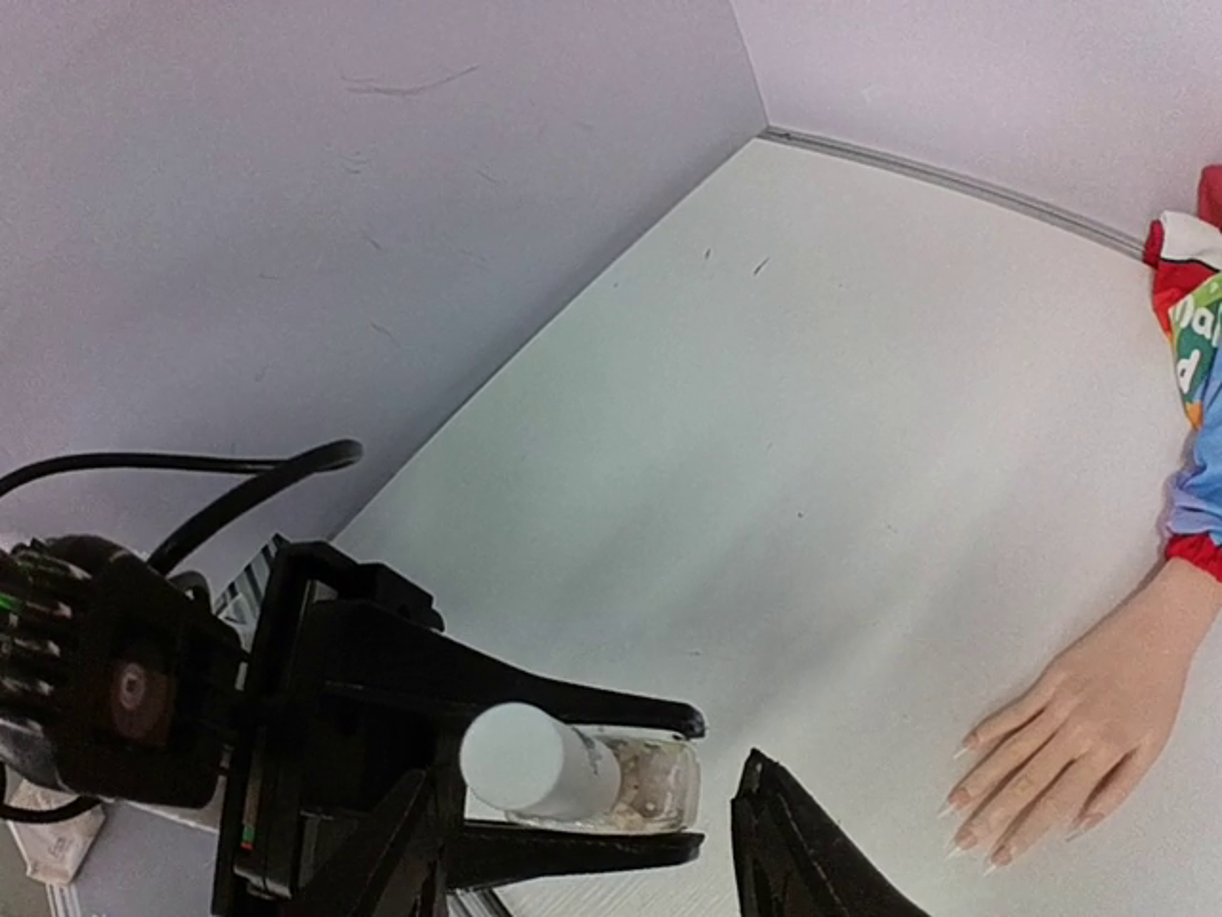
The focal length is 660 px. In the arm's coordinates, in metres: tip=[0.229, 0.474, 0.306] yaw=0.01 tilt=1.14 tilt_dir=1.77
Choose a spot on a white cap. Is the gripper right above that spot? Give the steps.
White cap: at (527, 763)
Where the gripper would land: (663, 805)
Error right in the picture ≈ -0.010 m
Error up in the picture ≈ 0.003 m
Picture right, in the arm's axes = (cos(yaw), sin(yaw)) = (cos(0.01), sin(0.01)) = (1.000, 0.010)
Picture up, in the arm's axes = (-sin(yaw), cos(yaw)) = (-0.010, 1.000)
Move = error right × picture right + error up × picture up = -0.010 × (1.000, 0.010) + 0.003 × (-0.010, 1.000) = (-0.010, 0.003) m
New position = tip + move = (0.229, 0.474) + (-0.010, 0.003) = (0.219, 0.477) m
Length of the move = √((-0.010)² + 0.003²) = 0.010 m
Lined up (within 0.02 m)? 0.010 < 0.02, so yes
